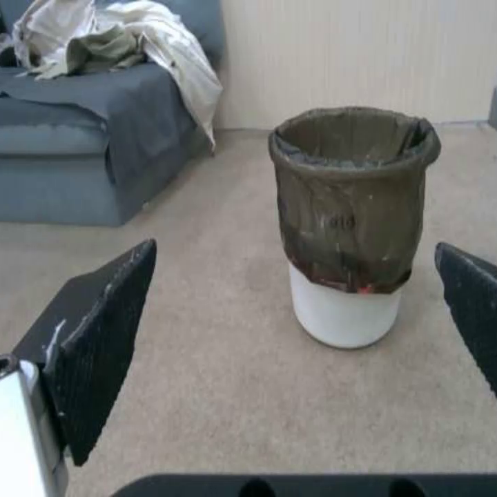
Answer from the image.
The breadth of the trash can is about 213 millimeters.
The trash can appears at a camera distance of 482 millimeters.
